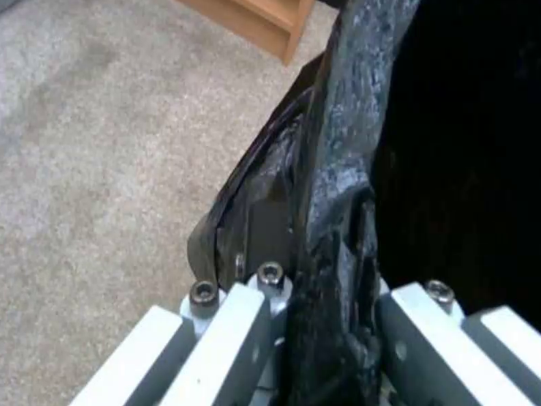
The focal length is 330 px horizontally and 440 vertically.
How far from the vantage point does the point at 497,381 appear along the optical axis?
0.07 meters

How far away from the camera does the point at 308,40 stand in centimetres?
77.6

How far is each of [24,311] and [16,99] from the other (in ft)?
0.81

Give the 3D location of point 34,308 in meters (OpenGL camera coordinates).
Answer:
(-0.244, -0.082, -0.339)

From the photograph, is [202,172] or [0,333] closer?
[0,333]

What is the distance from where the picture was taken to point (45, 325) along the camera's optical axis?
334mm

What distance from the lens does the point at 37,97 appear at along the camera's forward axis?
46.6cm

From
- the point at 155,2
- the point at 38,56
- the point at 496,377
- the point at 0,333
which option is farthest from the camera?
the point at 155,2

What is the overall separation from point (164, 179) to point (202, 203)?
60 millimetres

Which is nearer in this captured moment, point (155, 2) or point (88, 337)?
point (88, 337)

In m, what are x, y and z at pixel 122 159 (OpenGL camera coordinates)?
(-0.207, 0.046, -0.459)

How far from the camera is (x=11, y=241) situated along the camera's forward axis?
0.36 metres

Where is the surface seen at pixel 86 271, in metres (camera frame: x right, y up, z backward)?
(-0.208, -0.058, -0.373)

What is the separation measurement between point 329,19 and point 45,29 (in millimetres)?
635

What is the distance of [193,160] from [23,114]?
9.18 inches

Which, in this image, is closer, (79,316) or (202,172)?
(79,316)

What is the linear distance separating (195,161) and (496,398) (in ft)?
1.52

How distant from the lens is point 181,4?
0.68 metres

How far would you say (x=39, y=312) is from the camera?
33.8cm

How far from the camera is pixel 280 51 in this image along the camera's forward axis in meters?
0.69

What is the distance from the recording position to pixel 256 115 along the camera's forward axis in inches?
23.10

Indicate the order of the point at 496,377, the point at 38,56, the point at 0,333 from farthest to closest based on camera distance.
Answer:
1. the point at 38,56
2. the point at 0,333
3. the point at 496,377

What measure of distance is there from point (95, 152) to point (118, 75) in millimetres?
133
